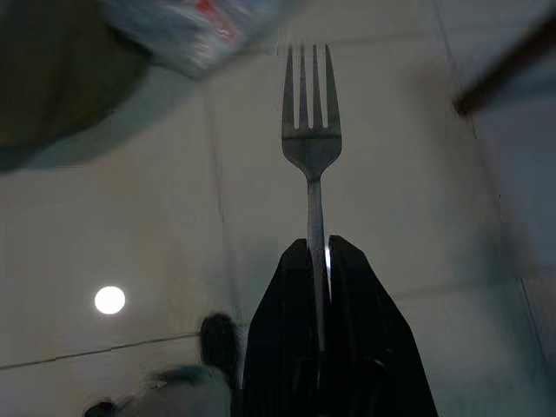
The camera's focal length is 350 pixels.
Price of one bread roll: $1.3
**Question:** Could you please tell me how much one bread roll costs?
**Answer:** One bread roll costs $1.3.

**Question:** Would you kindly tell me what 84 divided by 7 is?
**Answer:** 84 divided by 7 is 12.

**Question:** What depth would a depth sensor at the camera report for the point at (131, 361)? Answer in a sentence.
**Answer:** The point at (131, 361) has a depth from the camera of 63.8 cm.

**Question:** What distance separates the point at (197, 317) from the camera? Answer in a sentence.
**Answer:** Along the camera's viewing axis, the point at (197, 317) is 67.5 cm out.

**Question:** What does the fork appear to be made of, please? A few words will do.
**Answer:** Shiny grey metal

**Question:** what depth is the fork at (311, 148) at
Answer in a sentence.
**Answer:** The range from the camera to the fork at (311, 148) is 13.4 cm.

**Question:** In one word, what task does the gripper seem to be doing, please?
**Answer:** Grasping

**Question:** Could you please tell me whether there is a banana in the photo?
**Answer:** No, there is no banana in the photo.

